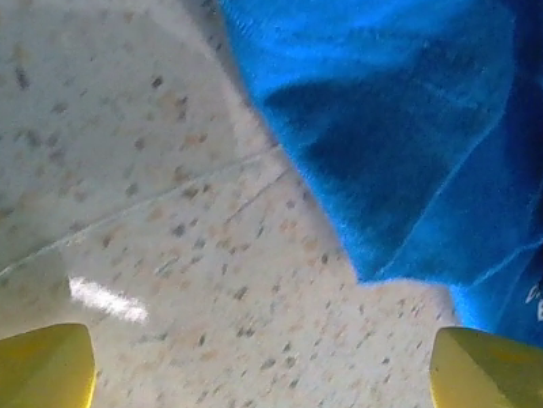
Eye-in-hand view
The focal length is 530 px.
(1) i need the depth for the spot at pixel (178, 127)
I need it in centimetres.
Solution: About 9.3 centimetres.
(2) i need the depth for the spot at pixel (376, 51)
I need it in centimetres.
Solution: About 9.3 centimetres.
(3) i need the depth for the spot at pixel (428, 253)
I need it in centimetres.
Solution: About 12.7 centimetres.
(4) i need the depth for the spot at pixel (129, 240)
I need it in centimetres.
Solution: About 9.9 centimetres.
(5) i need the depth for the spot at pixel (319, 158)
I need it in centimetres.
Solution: About 10.2 centimetres.
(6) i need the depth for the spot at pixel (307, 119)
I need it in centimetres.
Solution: About 9.7 centimetres.
